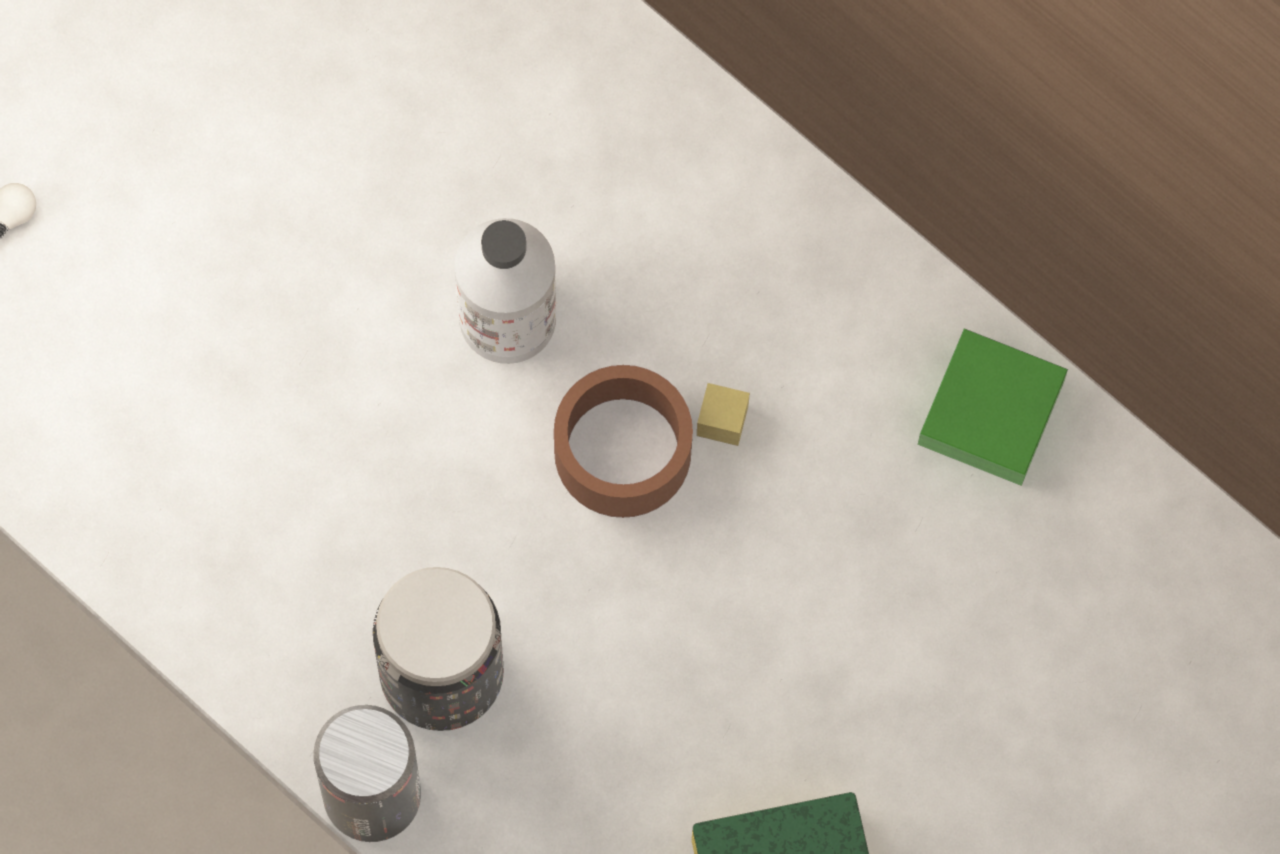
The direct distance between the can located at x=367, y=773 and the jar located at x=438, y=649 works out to 0.09 m.
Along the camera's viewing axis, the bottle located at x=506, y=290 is 3.15 m out.
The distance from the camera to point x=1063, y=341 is 3.79 m.
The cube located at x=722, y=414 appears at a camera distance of 3.22 m.
